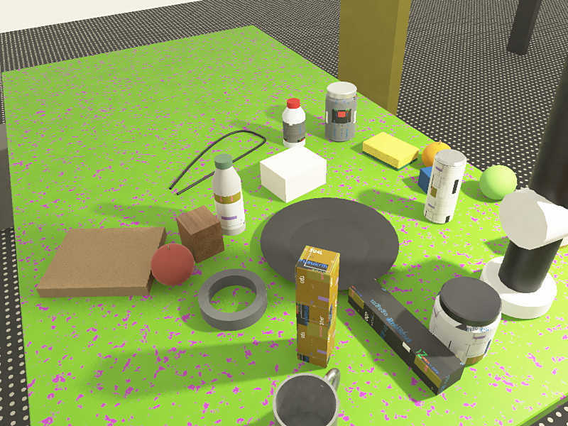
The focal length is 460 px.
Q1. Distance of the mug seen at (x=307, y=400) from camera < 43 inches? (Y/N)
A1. Y

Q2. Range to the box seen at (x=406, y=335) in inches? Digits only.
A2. 24.9

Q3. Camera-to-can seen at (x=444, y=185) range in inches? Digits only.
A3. 31.8

